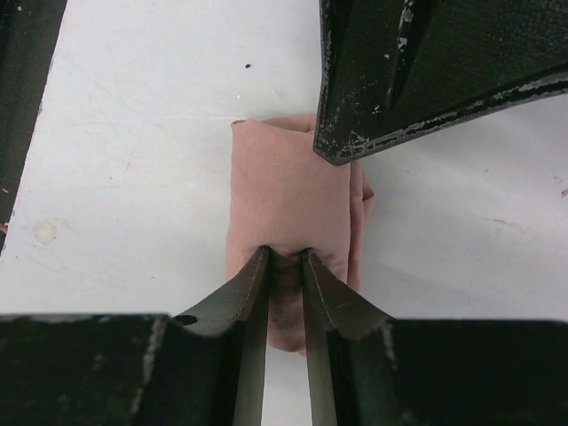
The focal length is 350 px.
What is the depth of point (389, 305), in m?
0.18
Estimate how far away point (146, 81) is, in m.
0.15
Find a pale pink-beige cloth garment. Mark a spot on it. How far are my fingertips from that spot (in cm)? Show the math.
Where the fingertips would meet: pixel (285, 254), depth ≈ 14.9 cm
Pale pink-beige cloth garment: pixel (295, 201), depth ≈ 13.4 cm
Forward = object depth − fingertip depth = 13.4 − 14.9 = -1.5 cm
Right of the fingertips ≈ 0.4 cm
Down from the fingertips ≈ -2.2 cm
Straight-line distance = √(forward² + right² + down²) = √((-1.5)² + 0.4² + (-2.2)²) = 2.7 cm
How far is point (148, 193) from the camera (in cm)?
15.9
